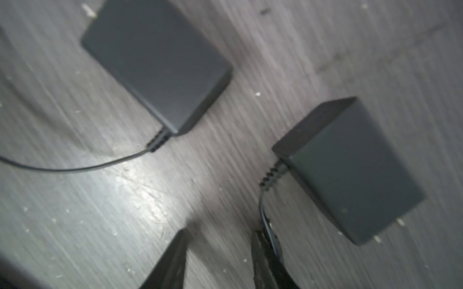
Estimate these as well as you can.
How far from the tips of my gripper is the black power adapter at (381, 194)?
about 3in

